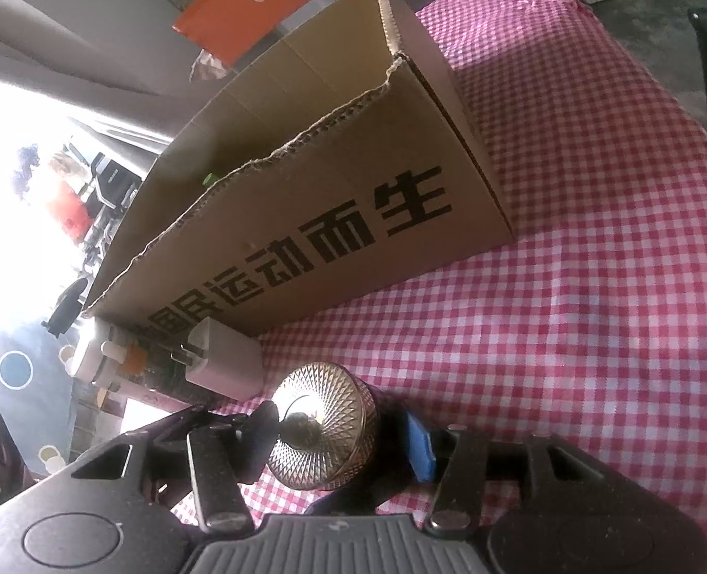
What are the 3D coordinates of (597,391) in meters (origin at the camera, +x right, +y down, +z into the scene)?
(0.096, 0.038, 0.123)

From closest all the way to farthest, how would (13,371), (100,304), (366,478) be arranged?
(366,478)
(100,304)
(13,371)

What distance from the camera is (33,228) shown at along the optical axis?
1659 mm

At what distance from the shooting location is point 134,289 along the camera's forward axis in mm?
219

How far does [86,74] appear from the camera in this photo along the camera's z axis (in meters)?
0.92

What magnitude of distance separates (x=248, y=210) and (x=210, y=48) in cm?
95.5

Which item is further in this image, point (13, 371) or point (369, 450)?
point (13, 371)

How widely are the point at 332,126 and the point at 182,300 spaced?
16.1 centimetres

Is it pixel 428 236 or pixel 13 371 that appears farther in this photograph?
pixel 13 371

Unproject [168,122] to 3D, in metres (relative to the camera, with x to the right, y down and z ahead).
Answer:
(-0.616, -0.570, 1.103)

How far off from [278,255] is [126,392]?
0.18 m

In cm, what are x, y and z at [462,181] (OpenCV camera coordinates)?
(4.5, -4.4, 15.0)

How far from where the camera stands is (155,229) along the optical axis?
347 millimetres

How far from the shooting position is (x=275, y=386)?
9.40 inches

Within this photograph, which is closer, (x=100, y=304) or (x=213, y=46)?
(x=100, y=304)

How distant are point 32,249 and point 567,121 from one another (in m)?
2.47

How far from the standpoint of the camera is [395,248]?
18.9cm

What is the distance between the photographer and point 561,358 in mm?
139

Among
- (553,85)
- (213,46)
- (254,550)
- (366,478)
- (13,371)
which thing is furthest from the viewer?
(13,371)

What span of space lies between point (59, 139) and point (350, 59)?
8.134 feet

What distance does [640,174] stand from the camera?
0.15 metres

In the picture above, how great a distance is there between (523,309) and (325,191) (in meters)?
0.10

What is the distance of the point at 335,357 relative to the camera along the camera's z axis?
21.9 cm
